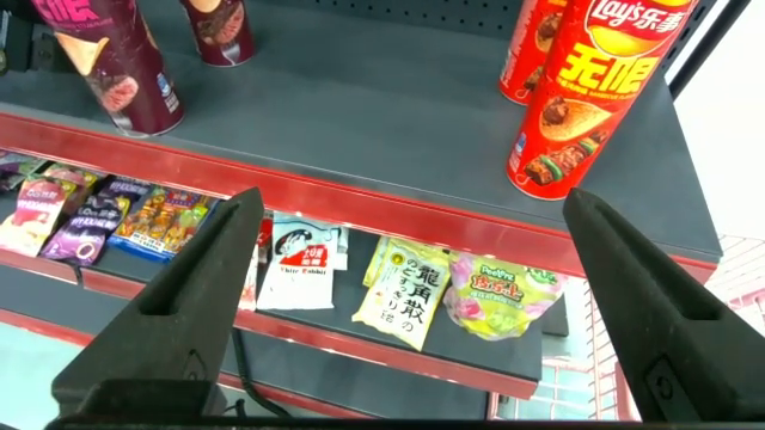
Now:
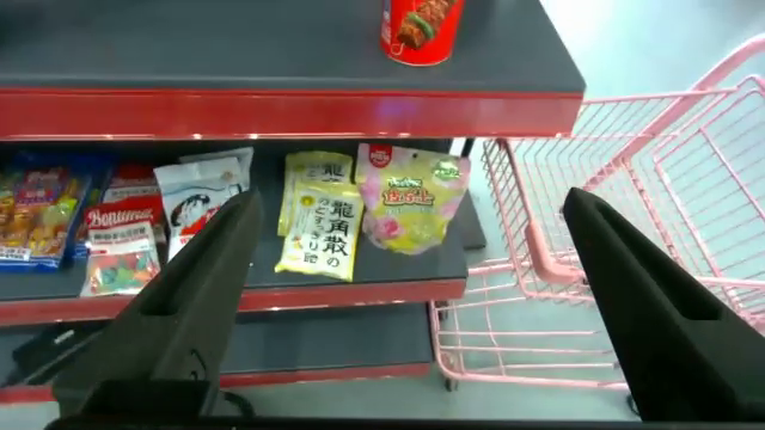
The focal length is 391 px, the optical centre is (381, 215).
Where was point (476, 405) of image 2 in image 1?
out of view
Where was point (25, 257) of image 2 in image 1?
[160, 249]
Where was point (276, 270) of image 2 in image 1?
[353, 319]
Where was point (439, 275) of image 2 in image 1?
[510, 370]
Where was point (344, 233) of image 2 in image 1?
[425, 300]
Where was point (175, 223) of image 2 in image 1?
[277, 252]
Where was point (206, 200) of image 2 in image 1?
[308, 236]
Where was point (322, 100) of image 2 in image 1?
[438, 214]
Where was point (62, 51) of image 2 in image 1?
[238, 126]
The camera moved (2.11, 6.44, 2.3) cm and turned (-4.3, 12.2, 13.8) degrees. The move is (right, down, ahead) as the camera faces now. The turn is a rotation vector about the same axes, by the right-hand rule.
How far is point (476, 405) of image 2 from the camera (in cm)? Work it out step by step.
Match in image 1: out of view, so can't triangulate
Depth by eye ≈ 106.2 cm
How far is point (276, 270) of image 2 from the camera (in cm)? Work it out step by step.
Match in image 1: (353, 319)
Lens distortion: small
Corrected for the turn = (353, 319) rotated by (4.3, -12.2, -13.8) degrees = (292, 305)
Parallax in y = 305 - 270 = 35 px
Pixels from centre = 305 - 215 = 90 px
Depth = (focal length * move down - pixels from centre * move ahead) / parallax = (391 * 6.44 - 90 * 2.3) / 35 = (2518.04 - 207) / 35 = 2311.04 / 35 = 66.0 cm
